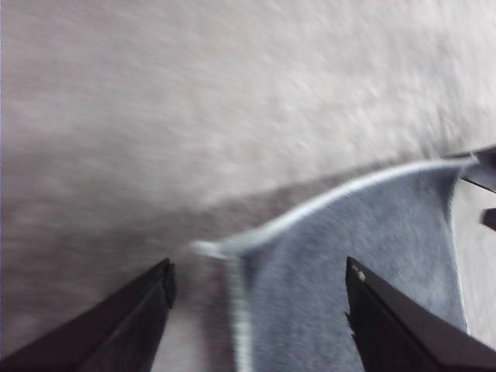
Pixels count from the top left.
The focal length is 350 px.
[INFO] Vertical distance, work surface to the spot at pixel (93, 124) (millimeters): 0
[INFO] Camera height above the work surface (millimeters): 122
